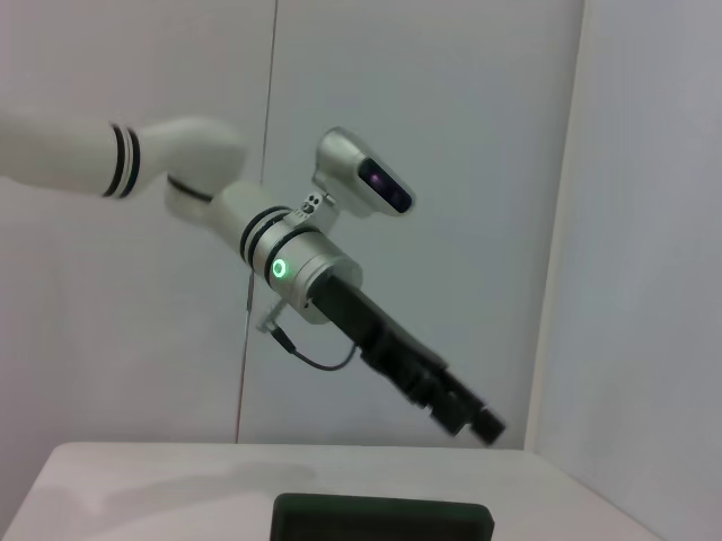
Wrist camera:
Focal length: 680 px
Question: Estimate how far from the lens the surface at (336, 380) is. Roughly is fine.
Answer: 81cm.

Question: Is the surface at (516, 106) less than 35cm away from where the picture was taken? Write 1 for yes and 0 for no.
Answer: 0

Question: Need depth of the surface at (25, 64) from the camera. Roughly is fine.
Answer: 69cm.

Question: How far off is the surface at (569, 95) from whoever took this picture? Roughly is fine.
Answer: 83cm.

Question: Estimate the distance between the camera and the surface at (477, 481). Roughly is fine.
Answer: 74cm.

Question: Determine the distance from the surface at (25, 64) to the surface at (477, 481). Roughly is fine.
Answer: 63cm.

